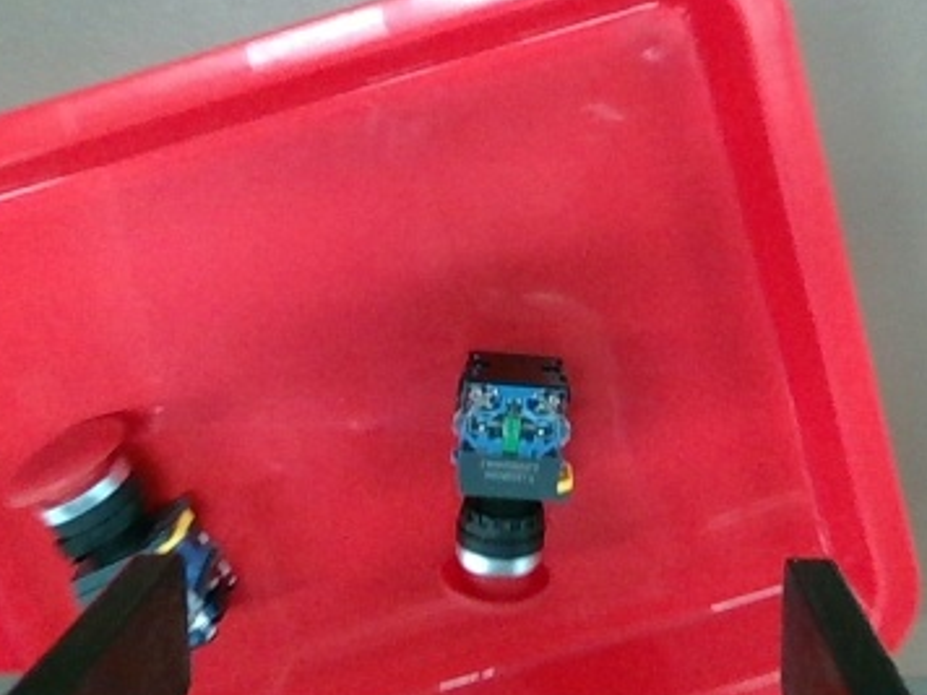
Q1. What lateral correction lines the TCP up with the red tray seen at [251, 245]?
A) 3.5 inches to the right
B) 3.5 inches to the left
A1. B

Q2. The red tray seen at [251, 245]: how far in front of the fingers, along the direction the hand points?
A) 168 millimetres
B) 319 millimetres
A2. A

